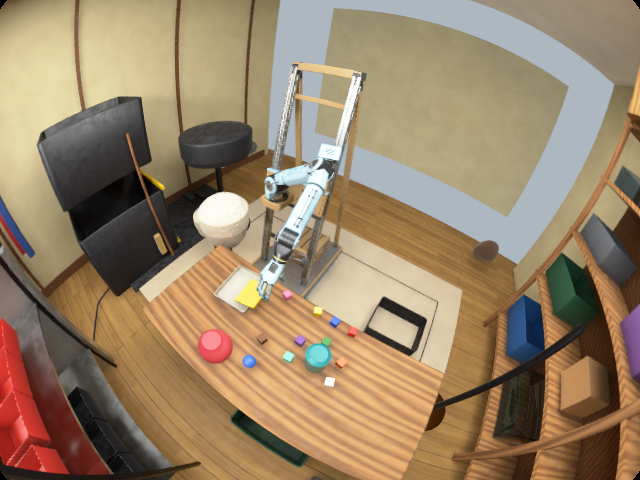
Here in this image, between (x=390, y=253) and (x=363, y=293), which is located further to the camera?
(x=390, y=253)

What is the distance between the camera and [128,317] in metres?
1.540

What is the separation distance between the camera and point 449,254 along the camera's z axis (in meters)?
2.713

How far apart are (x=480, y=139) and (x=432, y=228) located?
220.9 centimetres

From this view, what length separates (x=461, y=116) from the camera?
133.17 inches

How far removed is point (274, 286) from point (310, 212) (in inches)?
19.96

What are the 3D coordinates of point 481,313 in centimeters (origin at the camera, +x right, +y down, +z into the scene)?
(175.7, 79.9, 208.8)

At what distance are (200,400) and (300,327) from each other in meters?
1.025

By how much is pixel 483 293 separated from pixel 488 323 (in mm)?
489

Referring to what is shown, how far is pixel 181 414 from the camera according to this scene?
3.714ft

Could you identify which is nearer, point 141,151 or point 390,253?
point 141,151

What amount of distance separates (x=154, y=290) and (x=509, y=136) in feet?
18.333

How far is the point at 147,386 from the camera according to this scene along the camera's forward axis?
3.922 feet

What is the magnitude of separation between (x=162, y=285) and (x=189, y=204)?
1247mm

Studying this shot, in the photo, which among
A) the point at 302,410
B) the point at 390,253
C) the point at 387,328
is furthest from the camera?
the point at 390,253

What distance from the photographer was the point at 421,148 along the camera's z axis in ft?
13.687

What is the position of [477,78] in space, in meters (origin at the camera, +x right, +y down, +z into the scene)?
(2.732, -2.801, 2.807)

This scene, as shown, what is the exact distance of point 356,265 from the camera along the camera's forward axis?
2.355m

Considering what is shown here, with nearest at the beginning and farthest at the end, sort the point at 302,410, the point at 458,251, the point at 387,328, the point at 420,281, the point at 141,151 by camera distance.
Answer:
the point at 302,410 < the point at 141,151 < the point at 387,328 < the point at 420,281 < the point at 458,251

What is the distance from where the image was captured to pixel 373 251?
2534mm

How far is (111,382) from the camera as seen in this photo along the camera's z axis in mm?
1100

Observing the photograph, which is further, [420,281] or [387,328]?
[420,281]

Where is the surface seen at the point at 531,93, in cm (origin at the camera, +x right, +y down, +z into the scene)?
(362.5, -251.1, 234.7)
